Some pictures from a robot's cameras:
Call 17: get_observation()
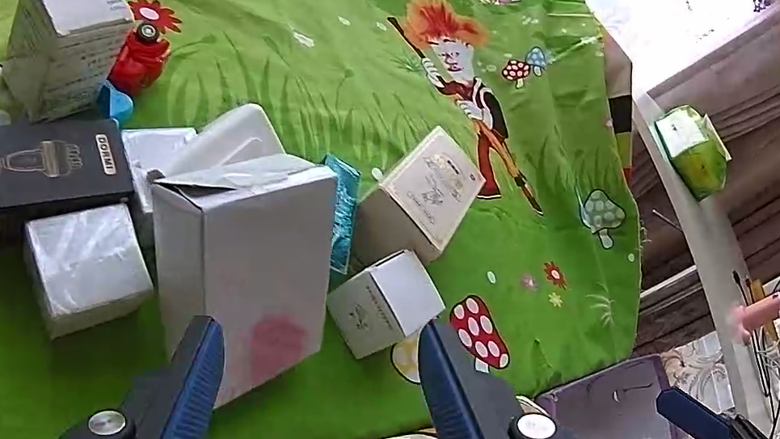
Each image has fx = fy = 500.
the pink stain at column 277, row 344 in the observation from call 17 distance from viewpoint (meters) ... 0.20
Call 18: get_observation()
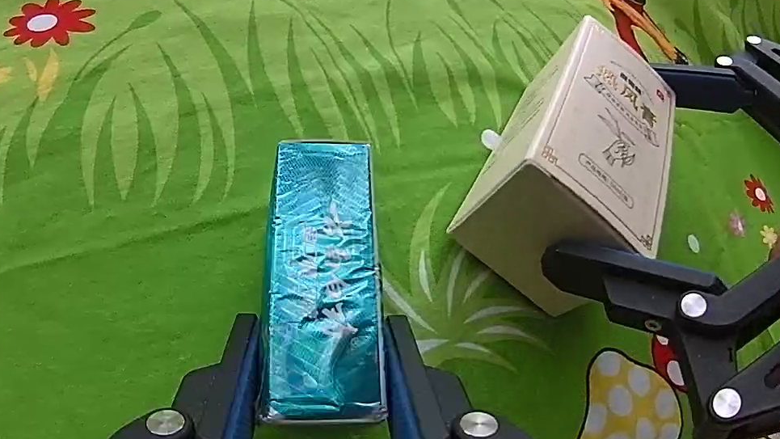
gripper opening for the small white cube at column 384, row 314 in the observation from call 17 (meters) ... 0.06
